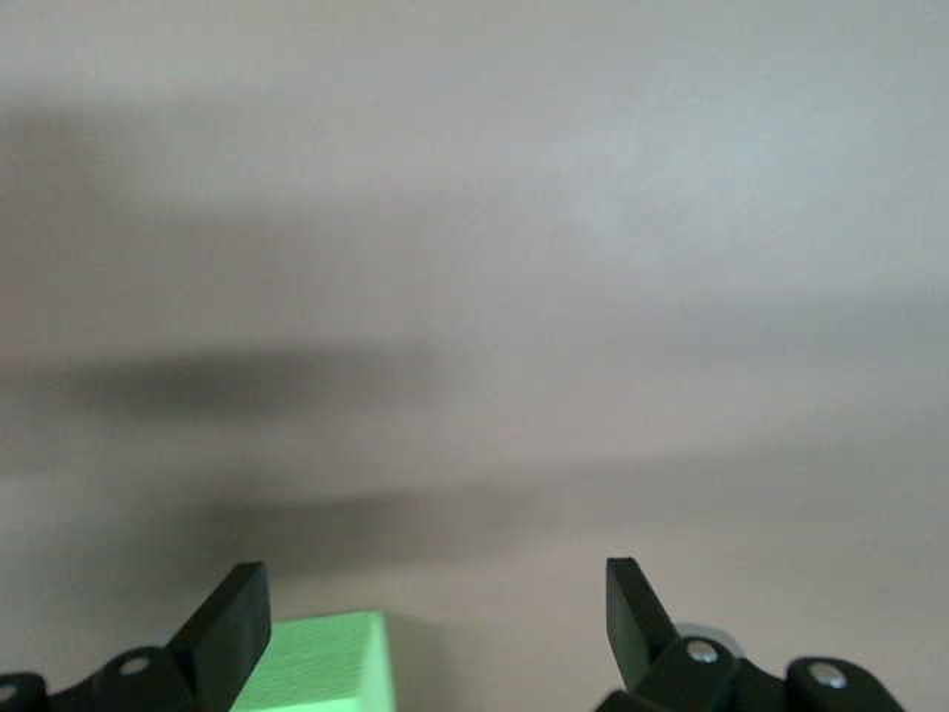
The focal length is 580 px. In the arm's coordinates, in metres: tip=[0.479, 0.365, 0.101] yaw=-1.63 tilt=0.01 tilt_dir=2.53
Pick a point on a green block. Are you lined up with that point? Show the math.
Green block: pixel (323, 663)
Going straight down, the gripper lands at: (454, 459)
Gap right in the picture ≈ -0.054 m
Gap up in the picture ≈ -0.075 m
Picture right, in the arm's axes = (cos(yaw), sin(yaw)) = (cos(-1.63), sin(-1.63)) = (-0.059, -0.998)
Picture up, in the arm's axes = (-sin(yaw), cos(yaw)) = (0.998, -0.059)
Move = gap right · picture right + gap up · picture up = -0.054 · (-0.059, -0.998) + (-0.075) · (0.998, -0.059) = (-0.072, 0.058) m
Goal = tip + move = (0.479, 0.365) + (-0.072, 0.058) = (0.407, 0.423) m
Distance to move = √((-0.072)² + 0.058²) = 0.092 m
Lined up (within 0.02 m)? 0.092 ≥ 0.02, so no
